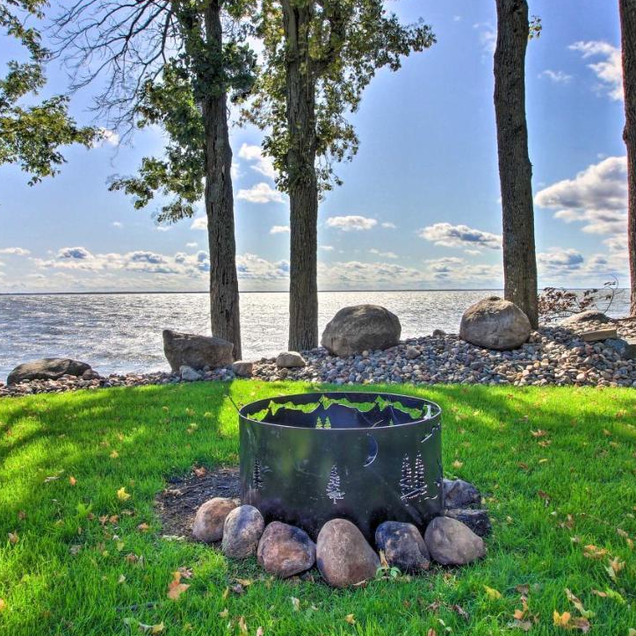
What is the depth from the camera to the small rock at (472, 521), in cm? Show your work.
Edge pixels: (444, 509), (488, 535)
Physical size parallel to the image plane ≈ 30.5 cm
Apparent size = √((488 − 444)² + (535 − 509)²) = 51 px
Focal length ≈ 520 px
Depth = focal length × physical size ÷ apparent size = 520 × 30.5 ÷ 51 = 311.0 cm
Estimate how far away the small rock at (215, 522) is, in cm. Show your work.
Edge pixels: (223, 497), (202, 542)
Physical size parallel to the image plane ≈ 30.1 cm
Apparent size = √((223 − 202)² + (542 − 497)²) = 50 px
Depth = focal length × physical size ÷ apparent size = 520 × 30.1 ÷ 50 = 313.0 cm
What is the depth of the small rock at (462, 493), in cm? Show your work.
Edge pixels: (442, 496), (481, 496)
Physical size parallel to the image plane ≈ 25.1 cm
Apparent size = 481 − 442 = 39 px
Depth = focal length × physical size ÷ apparent size = 520 × 25.1 ÷ 39 = 334.7 cm
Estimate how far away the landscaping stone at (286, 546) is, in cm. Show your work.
Edge pixels: (256, 549), (315, 549)
Physical size parallel to the image plane ≈ 30.9 cm
Apparent size = 315 − 256 = 59 px
Depth = focal length × physical size ÷ apparent size = 520 × 30.9 ÷ 59 = 272.3 cm
